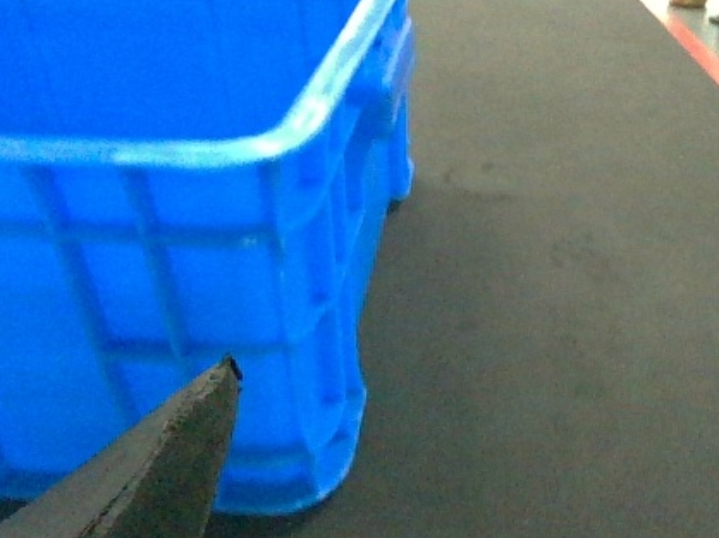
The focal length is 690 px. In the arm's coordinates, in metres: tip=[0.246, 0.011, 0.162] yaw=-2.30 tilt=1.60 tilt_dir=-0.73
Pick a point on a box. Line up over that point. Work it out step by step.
Box: pixel (122, 250)
Where the gripper would land: below the picture
Error right in the picture ≈ -0.113 m
Error up in the picture ≈ 0.111 m
Picture right, in the arm's axes = (cos(yaw), sin(yaw)) = (cos(-2.30), sin(-2.30)) = (-0.666, -0.746)
Picture up, in the arm's axes = (-sin(yaw), cos(yaw)) = (0.746, -0.666)
Move = error right * picture right + error up * picture up = -0.113 * (-0.666, -0.746) + 0.111 * (0.746, -0.666) = (0.158, 0.010) m
Target = tip + move = (0.246, 0.011) + (0.158, 0.010) = (0.404, 0.021) m
Length of the move = sqrt(0.158^2 + 0.010^2) = 0.158 m
Lined up before the move (within 0.02 m)? 0.158 >= 0.02, so no
